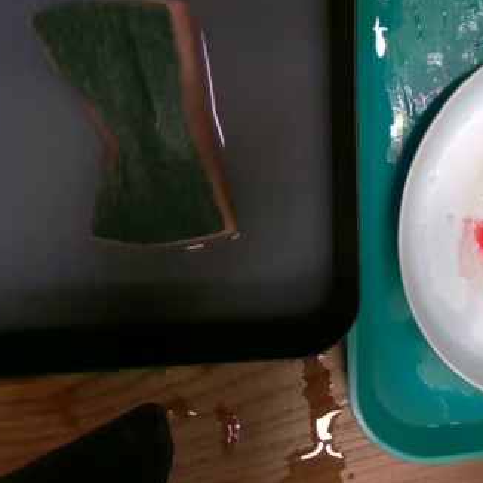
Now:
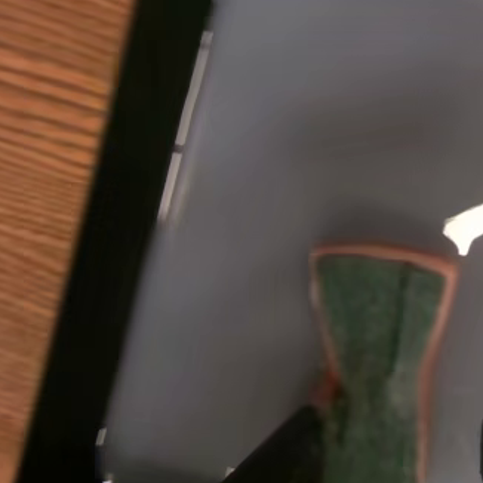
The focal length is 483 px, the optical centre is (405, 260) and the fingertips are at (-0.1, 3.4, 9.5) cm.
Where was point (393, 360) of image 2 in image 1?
[148, 100]
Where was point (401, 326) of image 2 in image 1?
[141, 63]
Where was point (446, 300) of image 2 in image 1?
[180, 33]
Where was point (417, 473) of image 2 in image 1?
[218, 205]
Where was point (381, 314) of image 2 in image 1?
[113, 53]
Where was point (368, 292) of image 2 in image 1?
[92, 34]
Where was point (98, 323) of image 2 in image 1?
out of view
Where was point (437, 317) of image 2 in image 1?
[179, 52]
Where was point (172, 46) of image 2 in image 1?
out of view
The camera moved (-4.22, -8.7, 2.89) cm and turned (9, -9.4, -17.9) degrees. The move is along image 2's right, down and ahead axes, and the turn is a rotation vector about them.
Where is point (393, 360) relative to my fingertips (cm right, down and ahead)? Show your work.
Match in image 1: (148, 100)
Lens distortion: small
Without the rotation = (148, 100) rotated by (-9, 9.4, 17.9) degrees = (293, 135)
Shift in y = 135 - 360 = -225 px
Pixels from centre = 135 - 260 = -125 px
Depth = (focal length · move down - pixels from centre · move ahead) / shift = (483 · (-8.7) - (-125) · 2.89) / (-225) = (-4202.1 - (-361.25)) / (-225) = -3840.85 / (-225) = 17.1 cm
Right of the camera = (x - centre x) · depth / focal length = (393 - 405) · 17.1 / 483 = -0.4 cm
Down from the camera = (y - centre y) · depth / focal length = (360 - 260) · 17.1 / 483 = 3.5 cm
Offset = (right, down, depth) - fingertips = (-0.4, 3.5, 17.1) - (-0.1, 3.4, 9.5) = (-0.3, 0.1, 7.6) cm
Between the fingers? no
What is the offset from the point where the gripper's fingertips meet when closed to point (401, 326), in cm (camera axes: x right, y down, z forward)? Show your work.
Match in image 1: (141, 63)
Lens distortion: small
Without the rotation = (141, 63) rotated by (-9, 9.4, 17.9) degrees = (299, 104)
Shift in y = 104 - 326 = -222 px
Pixels from centre = 104 - 260 = -156 px
Depth = (focal length · move down - pixels from centre · move ahead) / shift = (483 · (-8.7) - (-156) · 2.89) / (-222) = (-4202.1 - (-450.84)) / (-222) = -3751.26 / (-222) = 16.9 cm
Right of the camera = (x - centre x) · depth / focal length = (401 - 405) · 16.9 / 483 = -0.1 cm
Down from the camera = (y - centre y) · depth / focal length = (326 - 260) · 16.9 / 483 = 2.3 cm
Offset = (right, down, depth) - fingertips = (-0.1, 2.3, 16.9) - (-0.1, 3.4, 9.5) = (0.0, -1.1, 7.4) cm
Between the fingers? no
